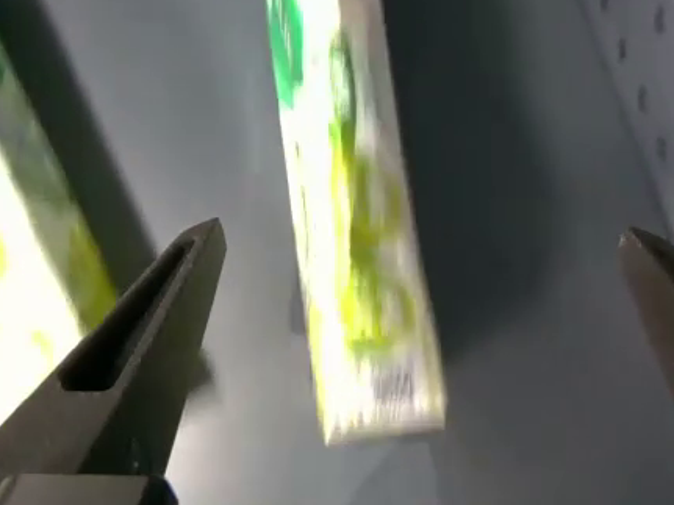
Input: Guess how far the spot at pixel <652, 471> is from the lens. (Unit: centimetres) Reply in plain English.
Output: Measured from the camera, the spot at pixel <652, 471> is 22.0 centimeters away.
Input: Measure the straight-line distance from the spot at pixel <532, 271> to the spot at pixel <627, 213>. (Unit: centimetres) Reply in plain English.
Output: Measured point to point, the spot at pixel <532, 271> and the spot at pixel <627, 213> are 5.6 centimeters apart.
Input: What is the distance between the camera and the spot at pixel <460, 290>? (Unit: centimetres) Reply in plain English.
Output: The distance between the lens and the spot at pixel <460, 290> is 22.3 centimeters.
